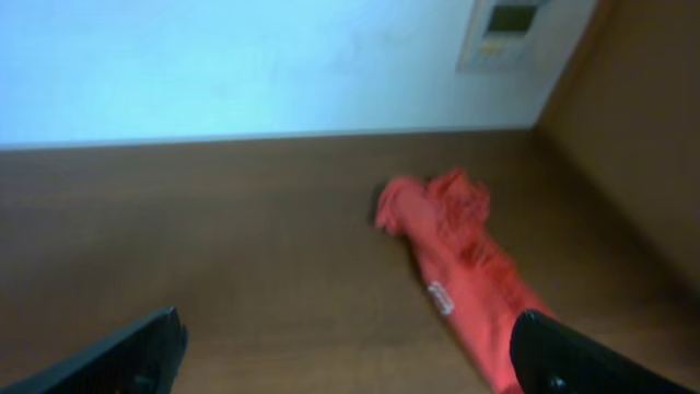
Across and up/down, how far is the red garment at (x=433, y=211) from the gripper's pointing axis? Right 12.2 cm and down 16.3 cm.
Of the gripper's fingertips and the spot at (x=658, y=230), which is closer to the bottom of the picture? The gripper's fingertips.
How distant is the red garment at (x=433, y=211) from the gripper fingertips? Approximately 43.7 cm.
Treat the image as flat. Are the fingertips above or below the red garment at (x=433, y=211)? Below.
